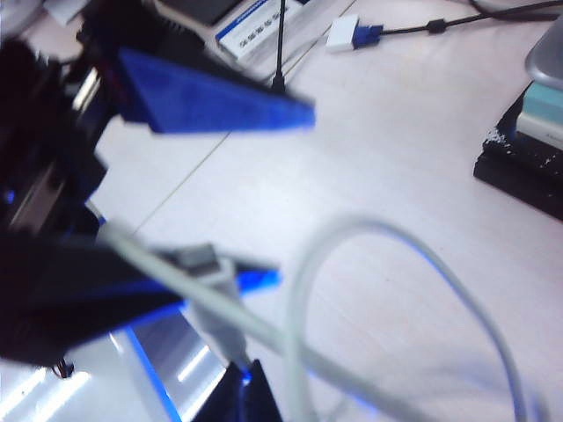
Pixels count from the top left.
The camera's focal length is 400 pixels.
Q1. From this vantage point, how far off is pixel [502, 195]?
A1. 399 mm

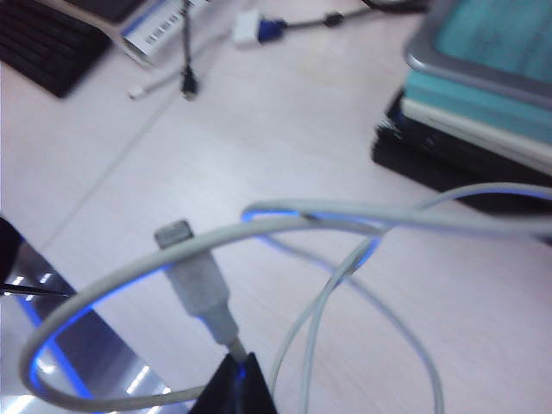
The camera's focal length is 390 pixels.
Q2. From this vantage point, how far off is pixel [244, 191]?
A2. 480 mm

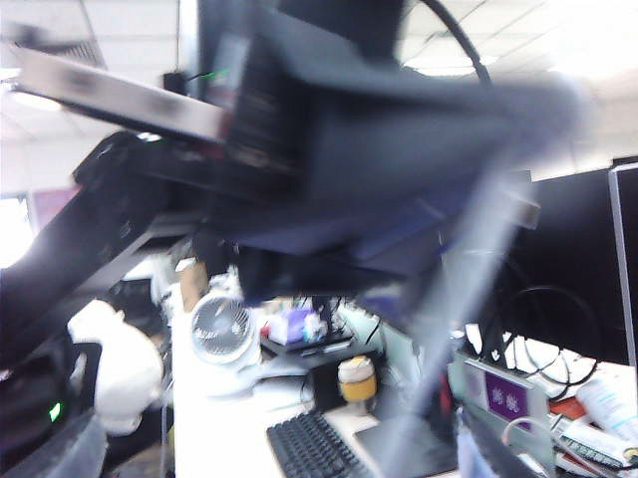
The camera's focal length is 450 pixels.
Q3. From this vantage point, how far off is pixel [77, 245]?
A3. 257 mm

